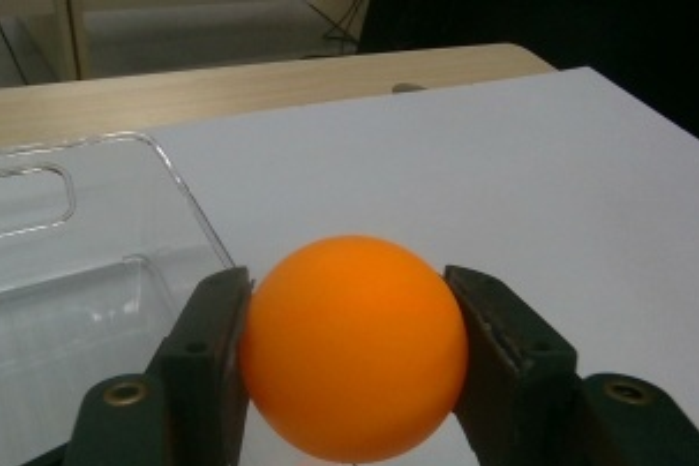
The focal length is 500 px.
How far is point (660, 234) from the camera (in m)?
0.39
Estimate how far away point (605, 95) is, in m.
0.54
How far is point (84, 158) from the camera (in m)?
0.21
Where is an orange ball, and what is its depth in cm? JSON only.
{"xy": [354, 342], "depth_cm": 7.2}
